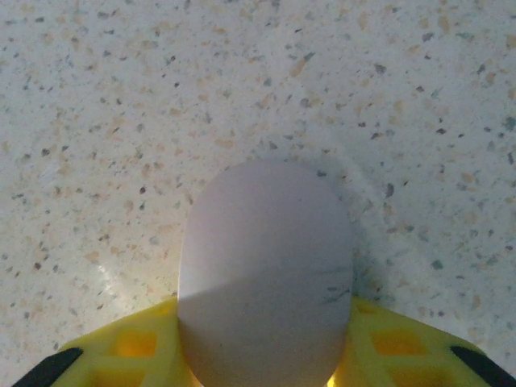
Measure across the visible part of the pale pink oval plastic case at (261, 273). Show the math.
Physical span ≈ 3.9 cm
Edges: (179, 272), (351, 276)
Span in the image = √((351 − 179)² + (276 − 272)²) = 172 px
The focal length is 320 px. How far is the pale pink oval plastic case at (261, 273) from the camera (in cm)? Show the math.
Distance = focal length × physical span / span in the image = 320 × 3.9 / 172 = 7.3 cm
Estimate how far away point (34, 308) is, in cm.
10.6
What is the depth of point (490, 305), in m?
0.09
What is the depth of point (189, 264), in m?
0.07
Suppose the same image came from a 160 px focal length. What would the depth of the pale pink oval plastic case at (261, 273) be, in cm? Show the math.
Distance = focal length × physical span / span in the image = 160 × 3.9 / 172 = 3.6 cm
